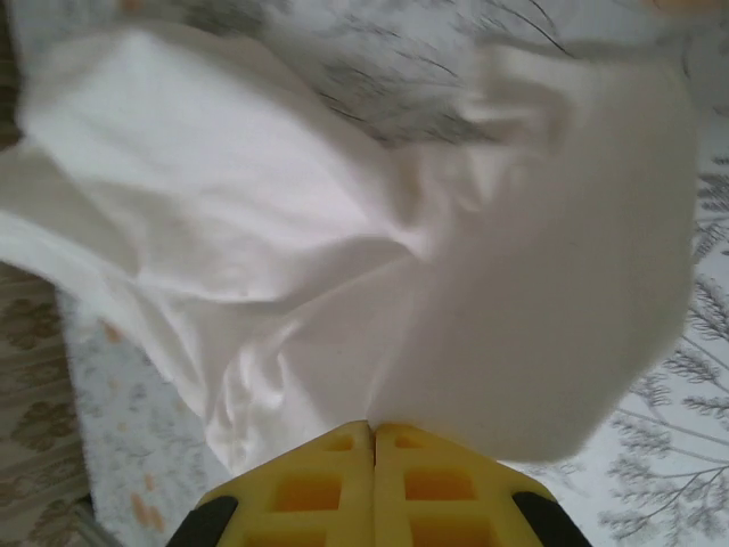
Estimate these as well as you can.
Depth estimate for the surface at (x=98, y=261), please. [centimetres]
28.1 centimetres

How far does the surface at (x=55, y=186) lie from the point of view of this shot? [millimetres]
296 millimetres

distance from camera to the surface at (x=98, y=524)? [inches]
22.6 inches

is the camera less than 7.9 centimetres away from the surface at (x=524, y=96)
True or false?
False

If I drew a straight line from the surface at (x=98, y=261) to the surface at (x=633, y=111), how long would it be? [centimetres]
29.6 centimetres

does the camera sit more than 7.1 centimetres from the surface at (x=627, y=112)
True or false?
True

